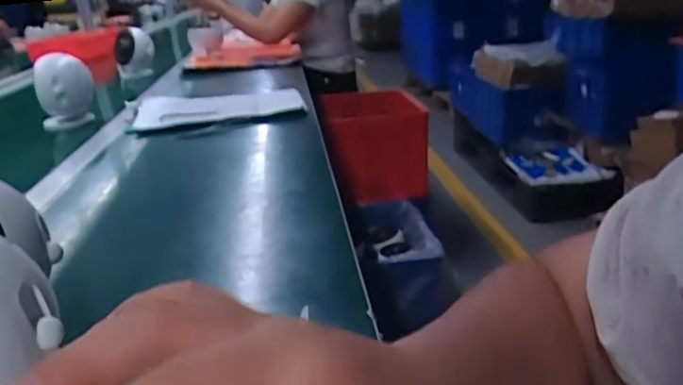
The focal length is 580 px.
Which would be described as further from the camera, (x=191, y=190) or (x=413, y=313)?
(x=413, y=313)

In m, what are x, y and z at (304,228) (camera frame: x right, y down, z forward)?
(-0.038, 0.037, 0.593)

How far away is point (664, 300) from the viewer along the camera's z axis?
0.242 m

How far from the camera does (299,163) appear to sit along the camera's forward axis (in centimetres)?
79.6

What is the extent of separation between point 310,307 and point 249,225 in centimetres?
17.8

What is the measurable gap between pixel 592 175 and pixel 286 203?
197.9 centimetres

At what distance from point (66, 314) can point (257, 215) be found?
0.206 m

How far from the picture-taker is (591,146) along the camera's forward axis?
257.9 centimetres

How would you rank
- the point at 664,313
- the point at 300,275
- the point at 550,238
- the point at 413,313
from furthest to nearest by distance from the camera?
the point at 550,238 > the point at 413,313 > the point at 300,275 > the point at 664,313

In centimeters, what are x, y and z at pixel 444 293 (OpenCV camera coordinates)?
(28.4, 27.9, 159.5)

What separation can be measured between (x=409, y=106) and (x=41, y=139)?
1.150 meters

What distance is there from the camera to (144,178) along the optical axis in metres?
0.770

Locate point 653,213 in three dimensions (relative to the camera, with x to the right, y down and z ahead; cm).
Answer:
(13.9, 0.9, 25.8)

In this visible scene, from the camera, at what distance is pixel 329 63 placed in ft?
7.064

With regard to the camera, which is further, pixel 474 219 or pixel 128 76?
pixel 474 219

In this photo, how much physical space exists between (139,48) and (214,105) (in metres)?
0.661

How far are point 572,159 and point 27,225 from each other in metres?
2.580

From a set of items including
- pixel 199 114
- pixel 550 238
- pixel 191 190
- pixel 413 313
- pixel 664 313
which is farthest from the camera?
pixel 550 238

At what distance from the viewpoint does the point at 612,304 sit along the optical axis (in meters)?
0.261

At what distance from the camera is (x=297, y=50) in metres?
1.812

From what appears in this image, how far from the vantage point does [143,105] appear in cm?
107.1

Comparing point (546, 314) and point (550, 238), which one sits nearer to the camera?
point (546, 314)

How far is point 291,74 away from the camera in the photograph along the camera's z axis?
1.651 m
